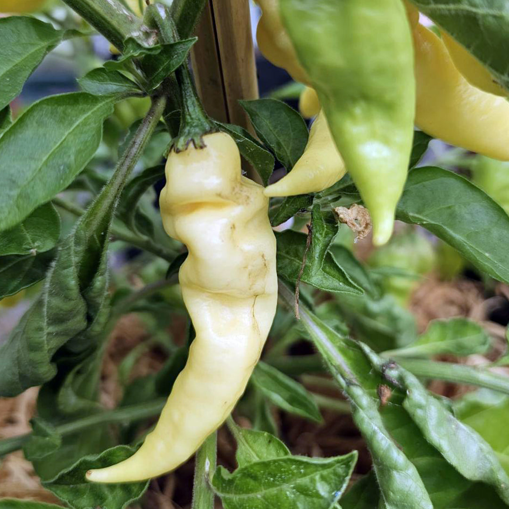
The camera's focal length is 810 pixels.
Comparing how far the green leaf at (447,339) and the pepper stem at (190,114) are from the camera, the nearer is the pepper stem.
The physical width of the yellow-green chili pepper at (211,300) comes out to 1.0 inches.
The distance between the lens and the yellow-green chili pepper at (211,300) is 8.6 inches.
